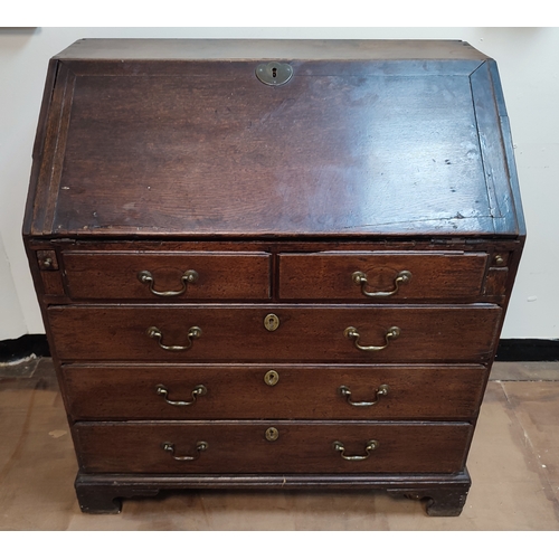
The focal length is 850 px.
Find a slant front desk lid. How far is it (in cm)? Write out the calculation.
Pixel: (273, 140)
Edges: (38, 140), (511, 143)
Size in the image = √((511 - 38)² + (143 - 140)²) = 473 px
Actual size ≈ 89.1 cm
Distance = focal length · actual size / size in the image = 850 · 89.1 / 473 = 160.1 cm
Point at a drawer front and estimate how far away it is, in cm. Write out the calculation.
Pixel: (280, 341)
Edges: (51, 331), (494, 334)
Size in the image = √((494 - 51)² + (334 - 331)²) = 443 px
Actual size ≈ 85.4 cm
Distance = focal length · actual size / size in the image = 850 · 85.4 / 443 = 163.9 cm
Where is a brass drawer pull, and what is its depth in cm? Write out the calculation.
Pixel: (185, 281)
Edges: (141, 282), (197, 281)
Size in the image = √((197 - 141)² + (282 - 281)²) = 56 px
Actual size ≈ 10.3 cm
Distance = focal length · actual size / size in the image = 850 · 10.3 / 56 = 156.3 cm
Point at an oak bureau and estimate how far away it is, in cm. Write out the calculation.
Pixel: (272, 261)
Edges: (27, 250), (517, 267)
Size in the image = √((517 - 27)² + (267 - 250)²) = 490 px
Actual size ≈ 93.2 cm
Distance = focal length · actual size / size in the image = 850 · 93.2 / 490 = 161.7 cm
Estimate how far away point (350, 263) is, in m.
1.554
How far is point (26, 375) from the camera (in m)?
2.258
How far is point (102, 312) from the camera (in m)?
1.605
